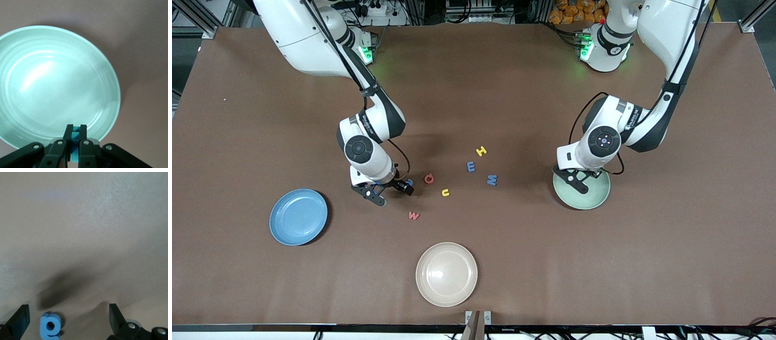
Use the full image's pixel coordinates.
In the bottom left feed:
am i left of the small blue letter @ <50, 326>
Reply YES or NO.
NO
